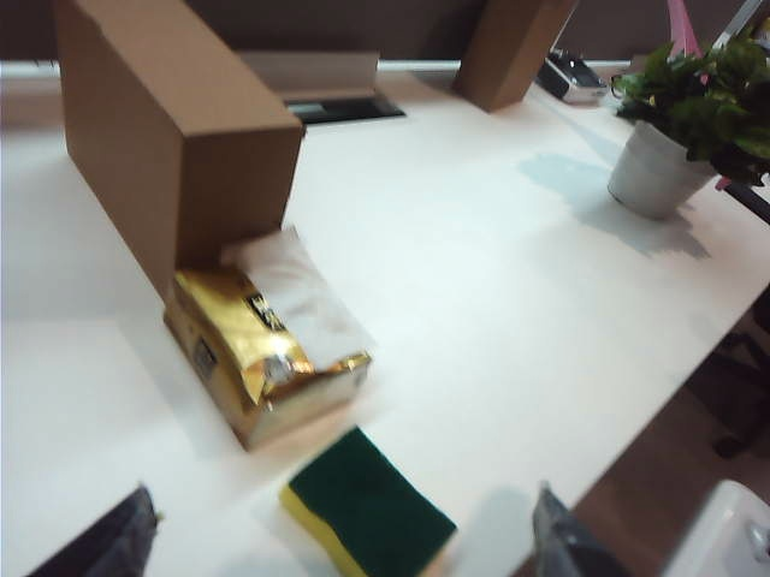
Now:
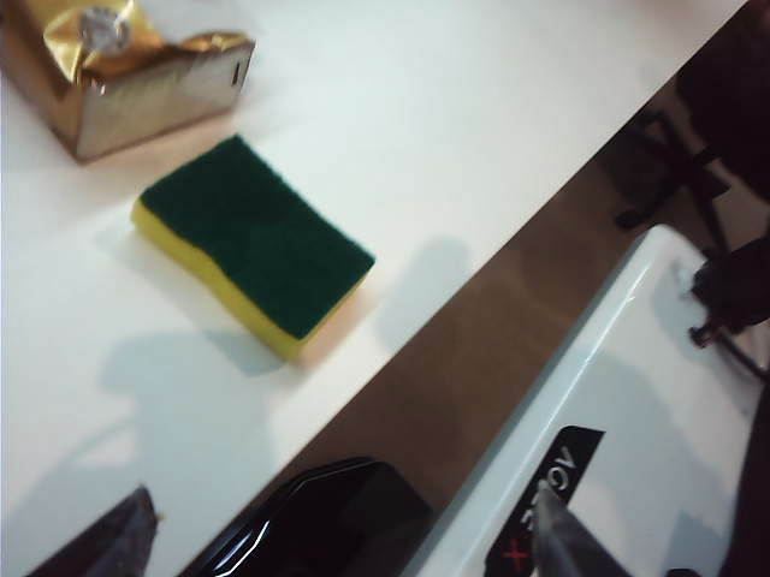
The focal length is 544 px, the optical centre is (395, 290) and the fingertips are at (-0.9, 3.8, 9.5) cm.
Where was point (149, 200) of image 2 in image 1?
[294, 484]
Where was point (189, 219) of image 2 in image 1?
[318, 496]
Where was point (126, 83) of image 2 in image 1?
[287, 399]
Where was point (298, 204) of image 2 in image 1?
[398, 480]
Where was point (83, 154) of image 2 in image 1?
[250, 445]
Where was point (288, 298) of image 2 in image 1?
[387, 563]
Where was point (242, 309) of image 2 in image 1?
[351, 572]
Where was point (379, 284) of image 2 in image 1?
[459, 546]
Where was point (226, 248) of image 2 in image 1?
[343, 520]
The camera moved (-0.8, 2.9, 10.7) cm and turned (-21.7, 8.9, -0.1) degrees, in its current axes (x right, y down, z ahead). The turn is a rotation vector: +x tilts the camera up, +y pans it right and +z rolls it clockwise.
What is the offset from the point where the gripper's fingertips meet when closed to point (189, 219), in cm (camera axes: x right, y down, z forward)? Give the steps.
In image 1: (318, 496)
Lens distortion: small
Without the rotation = (318, 496) rotated by (21.7, -8.9, 0.1) degrees = (236, 283)
Disparity in y = 283 - 219 = 64 px
Pixels from centre = 283 - 290 = -7 px
Depth = (focal length * move down - pixels from centre * move ahead) / disparity = (544 * 2.9 - (-7) * 10.7) / 64 = (1577.6 - (-74.9)) / 64 = 1652.5 / 64 = 25.8 cm
Right of the camera = (x - centre x) * depth / focal length = (189 - 395) * 25.8 / 544 = -9.8 cm
Down from the camera = (y - centre y) * depth / focal length = (219 - 290) * 25.8 / 544 = -3.4 cm
Offset = (right, down, depth) - fingertips = (-9.8, -3.4, 25.8) - (-0.9, 3.8, 9.5) = (-8.9, -7.2, 16.3) cm
Would the fingertips close on that exact spot? no
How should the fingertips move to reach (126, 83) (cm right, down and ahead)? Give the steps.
In image 1: (287, 399)
Lens distortion: small
Without the rotation = (287, 399) rotated by (21.7, -8.9, 0.1) degrees = (195, 190)
Disparity in y = 190 - 83 = 107 px
Pixels from centre = 190 - 290 = -100 px
Depth = (focal length * move down - pixels from centre * move ahead) / disparity = (544 * 2.9 - (-100) * 10.7) / 107 = (1577.6 - (-1070)) / 107 = 2647.6 / 107 = 24.7 cm
Right of the camera ≈ -12.1 cm
Down from the camera ≈ -9.3 cm
Offset = (right, down, depth) - fingertips = (-12.1, -9.3, 24.7) - (-0.9, 3.8, 9.5) = (-11.2, -13.1, 15.2) cm
Would the fingertips close on that exact spot? no
